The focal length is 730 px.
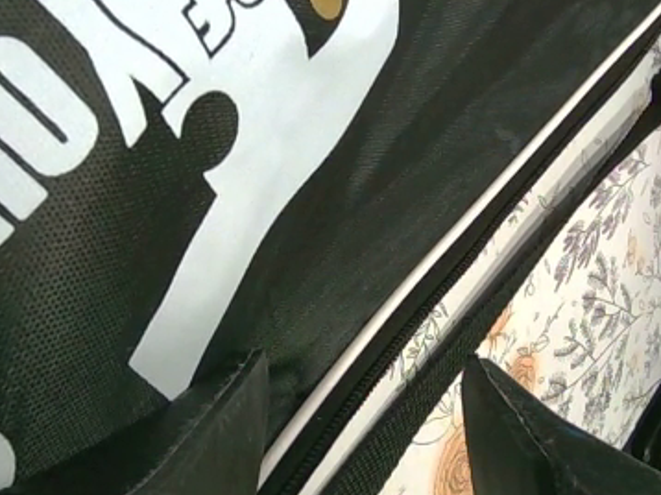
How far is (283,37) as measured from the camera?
127 millimetres

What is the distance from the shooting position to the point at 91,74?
103 millimetres

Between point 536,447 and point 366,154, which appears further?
point 366,154

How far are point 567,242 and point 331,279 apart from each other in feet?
0.494

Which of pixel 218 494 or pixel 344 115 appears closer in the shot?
pixel 218 494

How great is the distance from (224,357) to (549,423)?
0.067 m

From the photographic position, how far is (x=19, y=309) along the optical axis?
0.346 ft

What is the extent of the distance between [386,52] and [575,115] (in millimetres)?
123

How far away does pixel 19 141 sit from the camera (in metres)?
0.098

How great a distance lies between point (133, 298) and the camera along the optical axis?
0.399 feet

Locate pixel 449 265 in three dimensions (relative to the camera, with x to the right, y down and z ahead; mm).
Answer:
(34, 5, 207)

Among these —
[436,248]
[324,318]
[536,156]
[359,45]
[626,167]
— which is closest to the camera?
[359,45]

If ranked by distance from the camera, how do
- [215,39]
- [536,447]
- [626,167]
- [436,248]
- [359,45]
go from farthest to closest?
[626,167], [436,248], [359,45], [215,39], [536,447]

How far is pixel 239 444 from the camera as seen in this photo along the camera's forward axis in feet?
0.404

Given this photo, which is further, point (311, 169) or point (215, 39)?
point (311, 169)

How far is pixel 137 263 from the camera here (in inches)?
4.71

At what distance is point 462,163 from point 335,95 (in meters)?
0.065

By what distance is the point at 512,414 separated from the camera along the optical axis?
10.6 cm

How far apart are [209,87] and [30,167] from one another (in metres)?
0.032

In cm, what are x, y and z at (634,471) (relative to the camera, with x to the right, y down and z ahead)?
(3.7, 2.7, 8.4)

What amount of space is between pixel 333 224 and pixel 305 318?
2.2cm

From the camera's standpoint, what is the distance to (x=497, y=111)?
0.208 m

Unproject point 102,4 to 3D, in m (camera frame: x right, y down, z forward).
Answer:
(-0.031, -0.033, 0.101)
